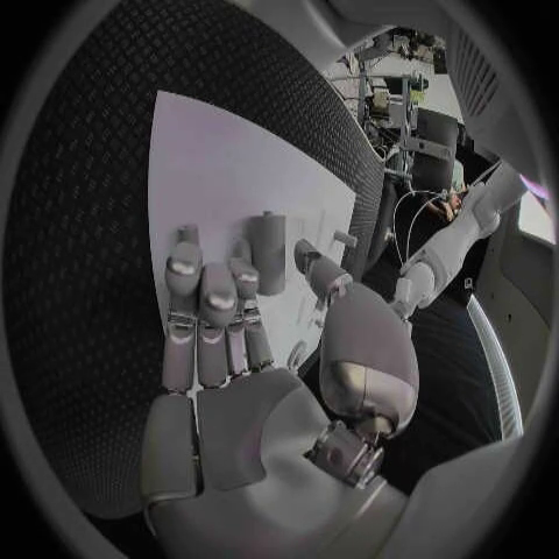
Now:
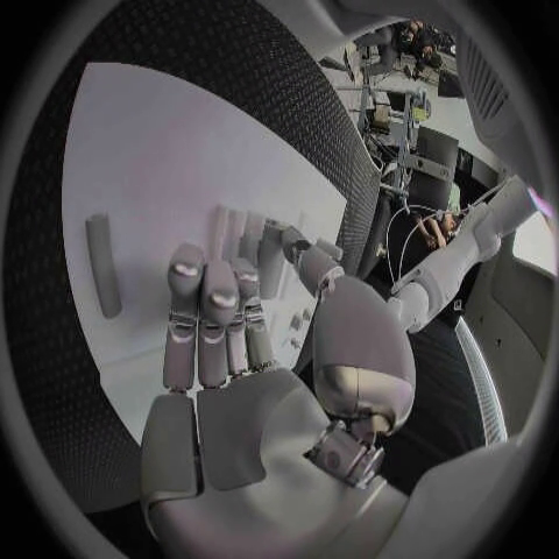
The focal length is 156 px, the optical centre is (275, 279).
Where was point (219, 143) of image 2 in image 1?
[261, 163]
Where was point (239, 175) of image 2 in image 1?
[276, 186]
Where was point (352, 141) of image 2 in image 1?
[356, 139]
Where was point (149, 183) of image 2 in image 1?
[214, 197]
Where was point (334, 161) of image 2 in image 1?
[341, 159]
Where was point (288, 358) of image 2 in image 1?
[311, 340]
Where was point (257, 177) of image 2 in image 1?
[288, 186]
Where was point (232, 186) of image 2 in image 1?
[271, 196]
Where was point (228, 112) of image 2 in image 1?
[266, 137]
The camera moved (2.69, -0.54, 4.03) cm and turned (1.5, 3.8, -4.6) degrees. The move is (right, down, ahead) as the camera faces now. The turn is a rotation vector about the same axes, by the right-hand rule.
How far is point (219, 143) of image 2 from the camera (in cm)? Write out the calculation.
Match in image 1: (261, 163)
Lens distortion: too large to triangulate
Estimated depth ~ 9.6 cm
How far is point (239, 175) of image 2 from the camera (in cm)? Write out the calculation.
Match in image 1: (276, 186)
Lens distortion: too large to triangulate
Estimated depth ~ 11.8 cm
